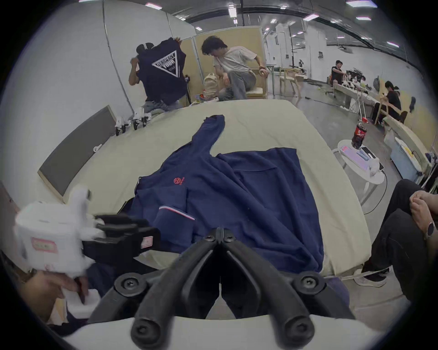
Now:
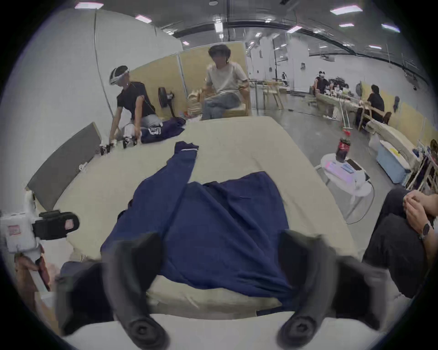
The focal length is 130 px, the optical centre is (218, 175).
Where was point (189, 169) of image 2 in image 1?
[208, 144]
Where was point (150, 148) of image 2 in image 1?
[170, 126]
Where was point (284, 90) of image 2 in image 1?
[301, 78]
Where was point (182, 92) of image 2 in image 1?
[197, 76]
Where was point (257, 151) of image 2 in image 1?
[277, 130]
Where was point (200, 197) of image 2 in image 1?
[221, 169]
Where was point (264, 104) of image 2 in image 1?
[280, 90]
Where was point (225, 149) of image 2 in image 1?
[245, 127]
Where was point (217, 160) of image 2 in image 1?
[237, 136]
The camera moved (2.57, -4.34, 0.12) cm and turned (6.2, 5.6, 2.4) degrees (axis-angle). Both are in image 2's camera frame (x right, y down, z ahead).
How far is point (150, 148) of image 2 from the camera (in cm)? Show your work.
In image 1: (170, 126)
Lens distortion: too large to triangulate
Depth ≈ 79.6 cm
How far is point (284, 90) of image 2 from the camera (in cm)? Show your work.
In image 1: (301, 78)
Lens distortion: too large to triangulate
Depth ≈ 527.2 cm
